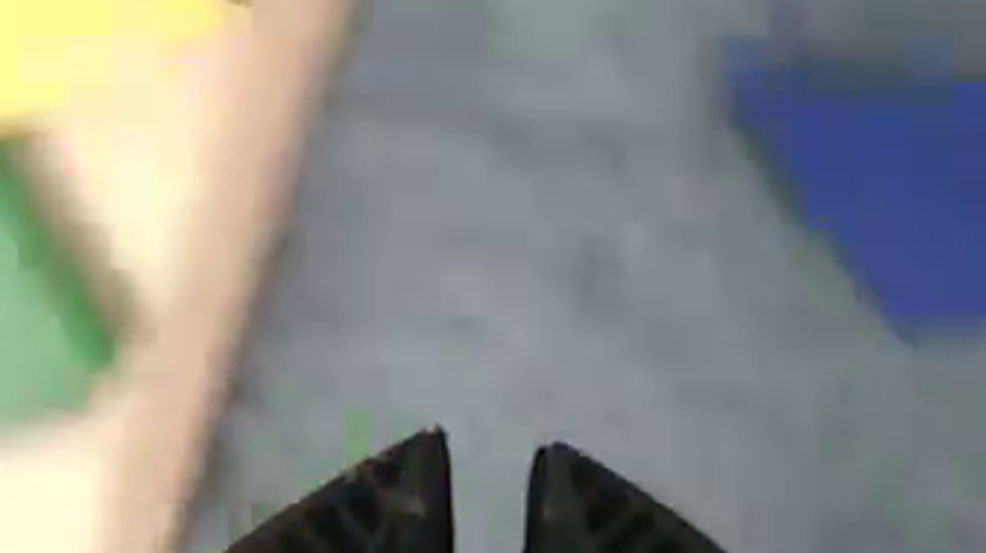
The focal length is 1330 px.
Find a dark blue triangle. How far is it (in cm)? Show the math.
Pixel: (943, 188)
Endpoints: (919, 330), (962, 80)
Size in pixels = sqrt((962 - 919)**2 + (330 - 80)**2) = 254 px
Actual size ~ 3.6 cm
Distance = focal length * actual size / size in pixels = 1330 * 3.6 / 254 = 18.9 cm
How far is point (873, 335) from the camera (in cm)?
19.1
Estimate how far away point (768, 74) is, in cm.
18.1
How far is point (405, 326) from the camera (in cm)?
19.0
